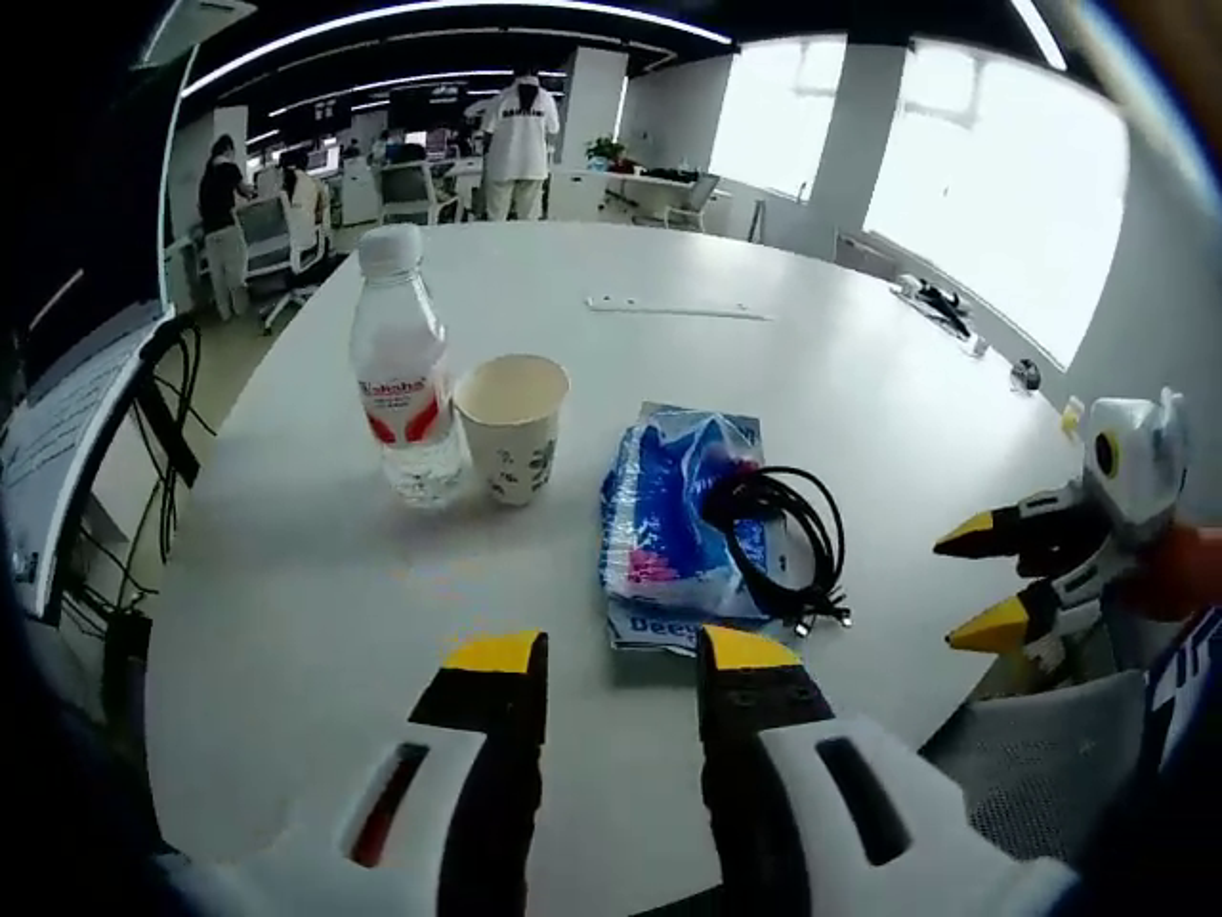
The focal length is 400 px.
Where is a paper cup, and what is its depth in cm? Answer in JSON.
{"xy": [506, 402], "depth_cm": 25.5}
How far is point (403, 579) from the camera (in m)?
0.209
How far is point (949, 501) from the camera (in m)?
0.344
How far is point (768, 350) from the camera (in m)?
0.509
